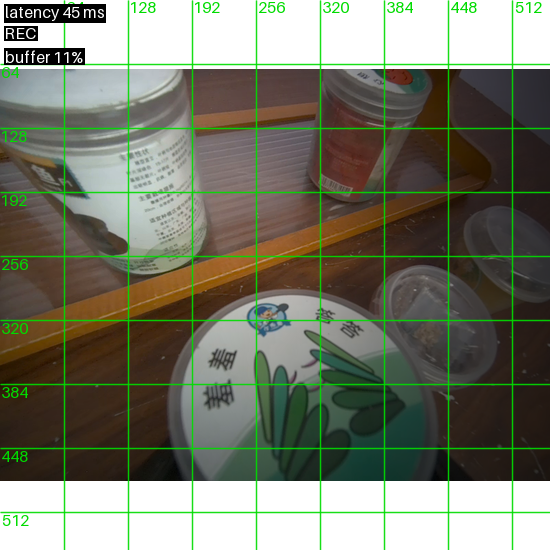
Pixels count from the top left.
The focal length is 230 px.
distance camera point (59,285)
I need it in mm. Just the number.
180
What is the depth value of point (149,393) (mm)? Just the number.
151
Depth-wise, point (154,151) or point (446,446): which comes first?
point (154,151)
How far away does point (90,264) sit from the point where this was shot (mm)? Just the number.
190
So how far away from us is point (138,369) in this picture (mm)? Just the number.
157
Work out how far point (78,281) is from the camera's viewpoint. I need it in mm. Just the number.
183
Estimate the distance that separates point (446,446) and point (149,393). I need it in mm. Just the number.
205
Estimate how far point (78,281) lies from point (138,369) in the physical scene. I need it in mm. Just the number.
80
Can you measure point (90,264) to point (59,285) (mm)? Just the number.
22
